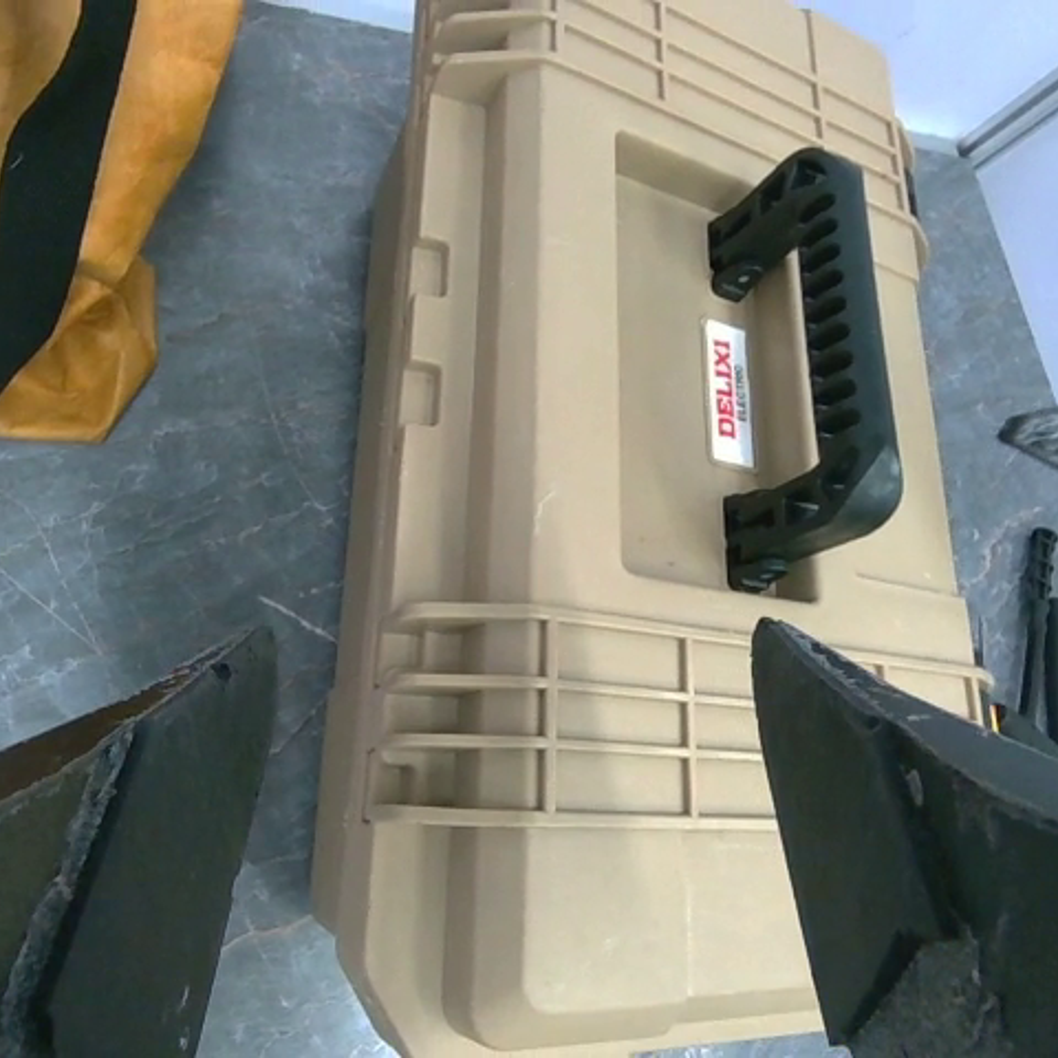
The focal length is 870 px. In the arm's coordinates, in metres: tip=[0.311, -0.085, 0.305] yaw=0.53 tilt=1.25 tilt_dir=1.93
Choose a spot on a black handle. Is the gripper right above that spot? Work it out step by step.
Black handle: pixel (807, 208)
Spot straight below the gripper: (240, 768)
Gap right in the picture: about 0.133 m
Gap up in the picture: about 0.174 m
Picture right, in the arm's axes = (cos(yaw), sin(yaw)) = (cos(0.53), sin(0.53)) = (0.863, 0.506)
Picture up, in the arm's axes = (-sin(yaw), cos(yaw)) = (-0.506, 0.863)
Move = gap right * picture right + gap up * picture up = 0.133 * (0.863, 0.506) + 0.174 * (-0.506, 0.863) = (0.027, 0.217) m
New position = tip + move = (0.311, -0.085) + (0.027, 0.217) = (0.338, 0.132) m
Length of the move = sqrt(0.027^2 + 0.217^2) = 0.219 m
Lined up (within 0.02 m)? 0.219 >= 0.02, so no
